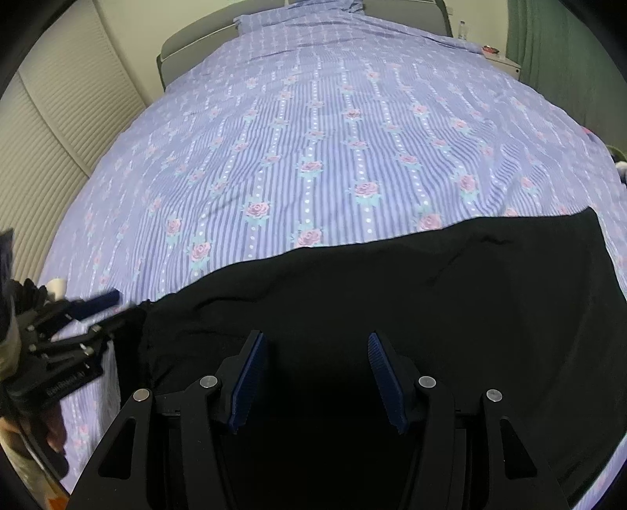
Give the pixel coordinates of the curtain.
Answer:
(557, 43)

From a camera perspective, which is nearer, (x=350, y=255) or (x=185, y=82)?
(x=350, y=255)

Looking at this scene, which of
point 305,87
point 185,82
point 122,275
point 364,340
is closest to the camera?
point 364,340

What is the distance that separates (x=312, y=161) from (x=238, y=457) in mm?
269

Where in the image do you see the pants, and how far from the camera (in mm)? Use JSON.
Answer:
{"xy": [392, 283], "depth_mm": 154}

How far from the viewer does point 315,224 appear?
19.8 cm

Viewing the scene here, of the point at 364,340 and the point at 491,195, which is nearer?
the point at 364,340

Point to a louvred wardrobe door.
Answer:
[59,130]

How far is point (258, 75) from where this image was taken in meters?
0.445

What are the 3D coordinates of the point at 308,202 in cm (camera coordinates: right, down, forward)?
(-0.6, -6.1, 21.0)

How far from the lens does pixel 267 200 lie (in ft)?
0.723

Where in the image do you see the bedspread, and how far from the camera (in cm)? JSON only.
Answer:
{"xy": [314, 137], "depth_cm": 26.0}

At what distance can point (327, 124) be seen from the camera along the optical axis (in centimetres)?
27.2

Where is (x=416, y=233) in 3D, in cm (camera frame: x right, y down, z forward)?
(7.8, -2.9, 17.5)

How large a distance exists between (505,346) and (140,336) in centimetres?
27.6

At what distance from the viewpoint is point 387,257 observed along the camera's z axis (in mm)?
163

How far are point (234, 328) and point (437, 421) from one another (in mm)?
132

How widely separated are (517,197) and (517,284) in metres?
0.109

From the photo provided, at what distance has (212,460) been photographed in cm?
4.3

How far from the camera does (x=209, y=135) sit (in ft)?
1.060

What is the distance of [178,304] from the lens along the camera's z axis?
16.5cm
